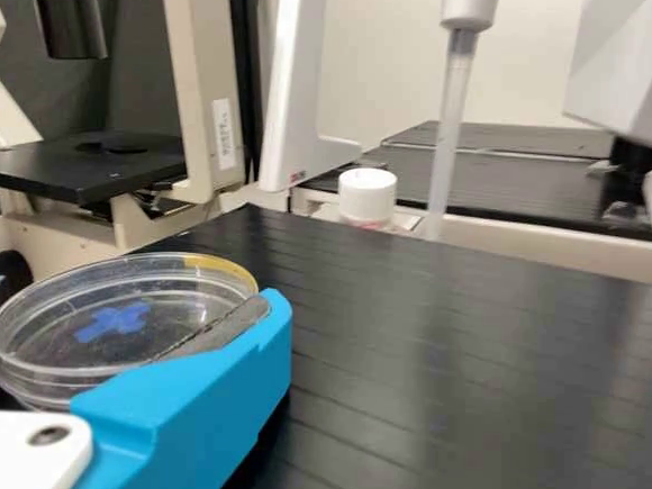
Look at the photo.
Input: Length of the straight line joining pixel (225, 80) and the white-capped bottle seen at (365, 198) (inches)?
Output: 6.1
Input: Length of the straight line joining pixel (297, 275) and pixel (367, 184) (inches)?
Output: 3.9
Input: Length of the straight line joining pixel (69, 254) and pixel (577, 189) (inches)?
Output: 18.7
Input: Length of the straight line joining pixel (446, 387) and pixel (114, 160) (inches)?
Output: 15.6
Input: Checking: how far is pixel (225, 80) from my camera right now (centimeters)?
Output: 41.0
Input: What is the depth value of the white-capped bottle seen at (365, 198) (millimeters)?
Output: 357
